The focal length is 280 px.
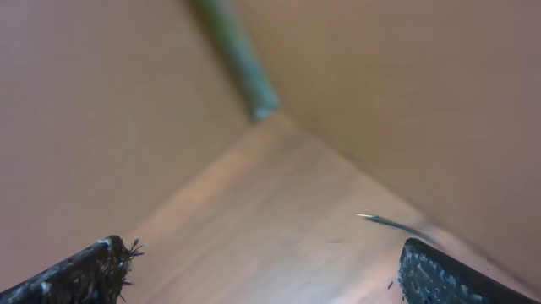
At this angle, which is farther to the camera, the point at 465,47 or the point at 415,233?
the point at 415,233

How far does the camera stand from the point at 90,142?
0.452 meters

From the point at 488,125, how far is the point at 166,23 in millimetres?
438

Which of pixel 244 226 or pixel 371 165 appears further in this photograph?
pixel 244 226

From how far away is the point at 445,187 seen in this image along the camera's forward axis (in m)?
0.322

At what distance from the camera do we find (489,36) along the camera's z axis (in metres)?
0.170

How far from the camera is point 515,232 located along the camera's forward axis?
28.0 cm

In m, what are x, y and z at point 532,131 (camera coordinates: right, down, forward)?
(0.186, -0.014, 0.192)

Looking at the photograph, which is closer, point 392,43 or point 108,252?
point 108,252

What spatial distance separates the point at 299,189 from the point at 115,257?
425 millimetres

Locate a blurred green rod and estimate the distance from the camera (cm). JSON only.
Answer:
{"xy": [241, 60], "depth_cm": 54.5}

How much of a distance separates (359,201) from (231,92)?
0.327 m

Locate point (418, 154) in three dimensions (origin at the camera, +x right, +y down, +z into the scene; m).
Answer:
(0.175, 0.004, 0.319)

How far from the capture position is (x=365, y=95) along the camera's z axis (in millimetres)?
321

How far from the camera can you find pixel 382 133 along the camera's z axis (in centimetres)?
34.8

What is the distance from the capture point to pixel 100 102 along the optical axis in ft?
1.415

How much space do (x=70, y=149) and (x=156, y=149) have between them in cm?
13.8

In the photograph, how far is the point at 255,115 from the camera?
2.099 feet
